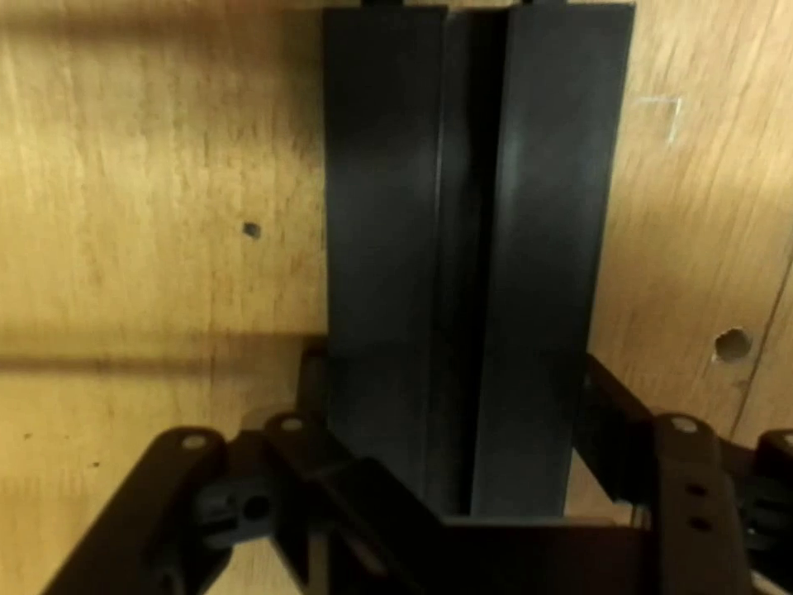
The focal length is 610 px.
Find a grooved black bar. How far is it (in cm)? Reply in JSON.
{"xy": [567, 40], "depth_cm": 12.1}
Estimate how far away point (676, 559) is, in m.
0.078
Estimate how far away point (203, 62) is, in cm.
13.8
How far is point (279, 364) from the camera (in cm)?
16.5
